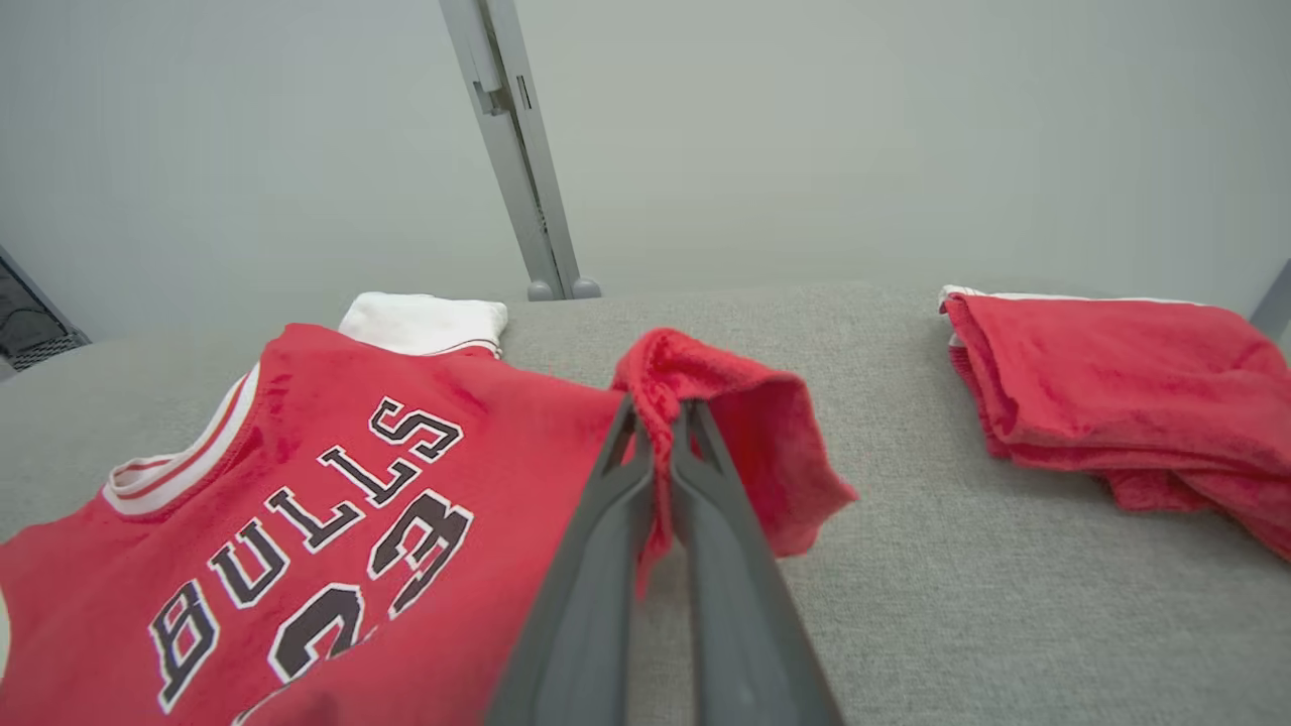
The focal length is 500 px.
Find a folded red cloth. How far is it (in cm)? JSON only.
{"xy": [1109, 383], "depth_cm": 19.2}
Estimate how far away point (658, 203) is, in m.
0.641
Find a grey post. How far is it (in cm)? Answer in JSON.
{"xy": [515, 152], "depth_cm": 62.5}
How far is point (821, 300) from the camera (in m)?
0.365
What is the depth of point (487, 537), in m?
0.210
